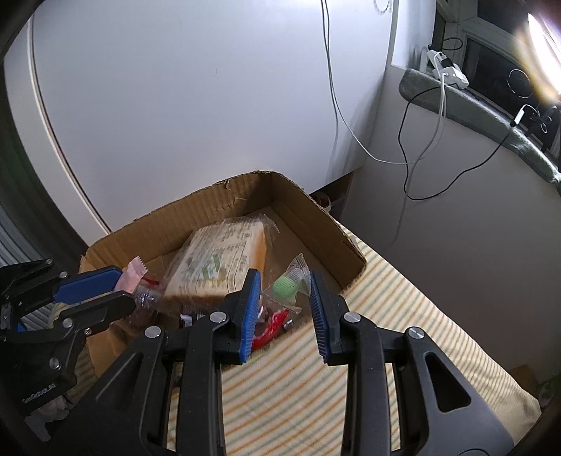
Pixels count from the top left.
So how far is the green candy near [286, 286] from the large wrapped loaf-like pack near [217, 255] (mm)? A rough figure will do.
About 78 millimeters.
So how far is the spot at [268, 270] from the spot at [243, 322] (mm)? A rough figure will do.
About 153 millimeters.
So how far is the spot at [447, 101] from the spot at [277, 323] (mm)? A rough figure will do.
About 494 millimeters.
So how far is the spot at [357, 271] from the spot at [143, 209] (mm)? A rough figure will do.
About 278 millimeters.
